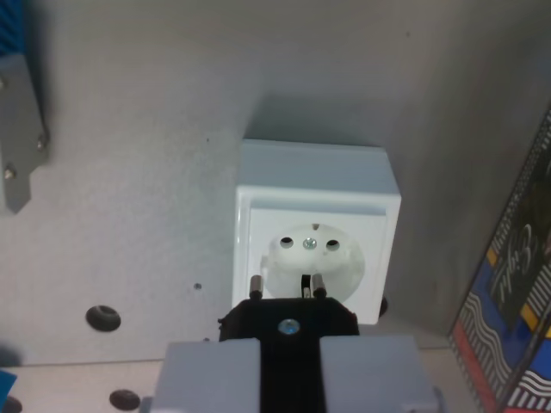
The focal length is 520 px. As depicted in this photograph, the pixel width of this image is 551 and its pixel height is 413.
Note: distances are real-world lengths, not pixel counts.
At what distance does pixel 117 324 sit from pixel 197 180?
9.6cm

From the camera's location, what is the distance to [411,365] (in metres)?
0.101

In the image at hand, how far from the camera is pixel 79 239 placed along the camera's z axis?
0.249 m

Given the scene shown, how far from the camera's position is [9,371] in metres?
0.288

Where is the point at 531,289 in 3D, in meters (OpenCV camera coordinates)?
(0.098, 0.031, 0.208)

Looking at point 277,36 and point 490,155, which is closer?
point 277,36

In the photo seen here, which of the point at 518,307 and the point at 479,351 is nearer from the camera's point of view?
the point at 518,307

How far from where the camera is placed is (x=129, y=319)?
273mm

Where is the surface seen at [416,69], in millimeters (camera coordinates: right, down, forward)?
(54, -58, 214)

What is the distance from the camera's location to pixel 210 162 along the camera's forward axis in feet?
0.758

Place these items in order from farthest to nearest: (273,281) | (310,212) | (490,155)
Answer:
(490,155), (273,281), (310,212)

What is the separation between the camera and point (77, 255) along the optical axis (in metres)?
0.253

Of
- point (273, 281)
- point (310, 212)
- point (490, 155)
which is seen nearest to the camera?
point (310, 212)

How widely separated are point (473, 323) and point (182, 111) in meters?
0.168

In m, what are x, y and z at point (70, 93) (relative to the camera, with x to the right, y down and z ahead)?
(-0.088, -0.048, 0.216)

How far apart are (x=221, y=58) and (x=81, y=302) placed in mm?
145

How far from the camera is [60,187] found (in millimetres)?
236

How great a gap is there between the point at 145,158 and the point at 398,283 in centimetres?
13.7

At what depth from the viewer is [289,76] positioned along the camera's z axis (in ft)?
0.703

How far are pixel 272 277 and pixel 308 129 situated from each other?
2.59 inches

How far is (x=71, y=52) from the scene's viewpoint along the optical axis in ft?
0.685

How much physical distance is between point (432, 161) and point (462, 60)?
0.144ft
